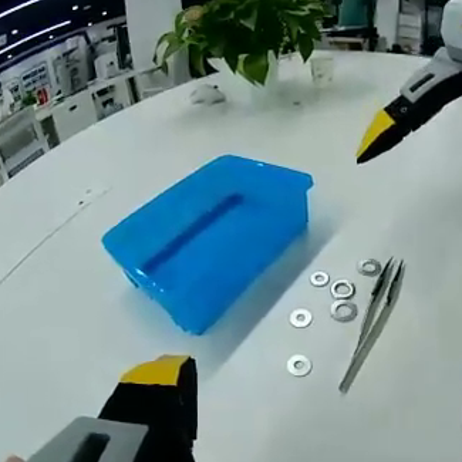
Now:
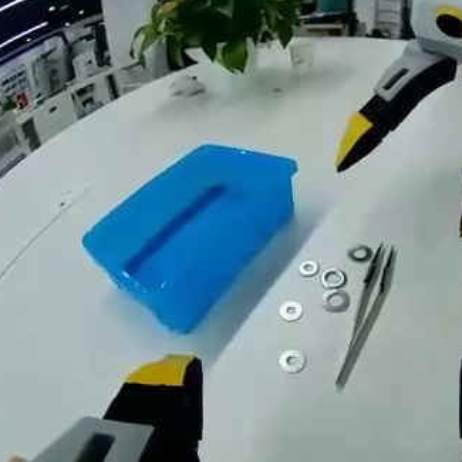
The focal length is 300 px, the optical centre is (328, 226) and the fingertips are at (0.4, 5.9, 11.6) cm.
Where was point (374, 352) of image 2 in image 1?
[380, 361]
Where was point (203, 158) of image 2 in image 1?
[222, 168]
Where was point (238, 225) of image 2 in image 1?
[253, 234]
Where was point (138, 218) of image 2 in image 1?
[157, 221]
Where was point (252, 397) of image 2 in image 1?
[258, 398]
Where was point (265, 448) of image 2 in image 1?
[269, 451]
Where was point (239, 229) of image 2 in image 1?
[255, 239]
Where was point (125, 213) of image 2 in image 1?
[145, 216]
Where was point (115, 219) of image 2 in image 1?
[135, 221]
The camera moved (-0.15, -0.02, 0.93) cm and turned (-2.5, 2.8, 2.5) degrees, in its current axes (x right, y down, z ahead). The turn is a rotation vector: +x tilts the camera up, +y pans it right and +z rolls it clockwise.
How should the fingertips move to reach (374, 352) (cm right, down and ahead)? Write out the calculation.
Match in image 1: (380, 361)
Lens distortion: too large to triangulate
Estimated depth ≈ 17.7 cm
Right of the camera ≈ 2.9 cm
Down from the camera ≈ 8.0 cm
From the fingertips = (right, down, depth) − fingertips = (2.9, 8.0, 17.7) − (0.4, 5.9, 11.6) = (2.5, 2.1, 6.1) cm
Between the fingers? no
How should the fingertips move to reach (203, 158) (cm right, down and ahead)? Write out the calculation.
Match in image 1: (222, 168)
Lens distortion: too large to triangulate
Estimated depth ≈ 29.3 cm
Right of the camera ≈ -13.2 cm
Down from the camera ≈ -7.2 cm
From the fingertips = (right, down, depth) − fingertips = (-13.2, -7.2, 29.3) − (0.4, 5.9, 11.6) = (-13.6, -13.1, 17.7) cm
Between the fingers? no
